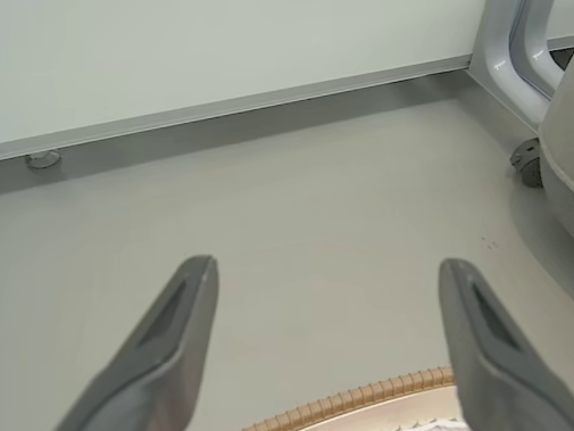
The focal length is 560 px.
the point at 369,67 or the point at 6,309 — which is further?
the point at 369,67

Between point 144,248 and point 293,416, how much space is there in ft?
1.059

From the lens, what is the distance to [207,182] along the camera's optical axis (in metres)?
0.651

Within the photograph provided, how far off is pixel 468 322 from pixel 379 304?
1.518ft

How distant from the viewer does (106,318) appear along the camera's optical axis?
51.9 centimetres

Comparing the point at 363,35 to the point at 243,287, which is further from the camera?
the point at 363,35

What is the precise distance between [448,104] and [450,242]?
260 mm

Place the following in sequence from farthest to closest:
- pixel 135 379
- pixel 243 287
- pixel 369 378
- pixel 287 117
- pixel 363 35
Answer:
1. pixel 287 117
2. pixel 363 35
3. pixel 243 287
4. pixel 369 378
5. pixel 135 379

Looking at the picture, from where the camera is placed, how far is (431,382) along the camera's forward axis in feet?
1.050

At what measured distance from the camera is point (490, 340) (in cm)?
8.2

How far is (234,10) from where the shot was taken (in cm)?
56.7

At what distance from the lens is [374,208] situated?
630 mm

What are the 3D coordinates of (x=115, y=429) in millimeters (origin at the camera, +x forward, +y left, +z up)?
(69, 21, -27)

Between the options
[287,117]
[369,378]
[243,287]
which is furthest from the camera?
[287,117]

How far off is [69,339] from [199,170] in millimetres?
249

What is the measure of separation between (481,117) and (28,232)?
581 millimetres

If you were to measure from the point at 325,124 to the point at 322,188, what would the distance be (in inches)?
4.78

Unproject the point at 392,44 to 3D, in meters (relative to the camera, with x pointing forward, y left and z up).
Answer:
(0.672, -0.128, 0.205)

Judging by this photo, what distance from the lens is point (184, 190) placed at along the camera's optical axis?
0.641m

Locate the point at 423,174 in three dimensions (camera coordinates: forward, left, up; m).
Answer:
(0.672, -0.167, 0.050)

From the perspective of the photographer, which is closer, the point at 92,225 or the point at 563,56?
the point at 92,225

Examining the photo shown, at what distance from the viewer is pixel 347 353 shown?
50.0 centimetres

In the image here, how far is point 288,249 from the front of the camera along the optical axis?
0.585 m
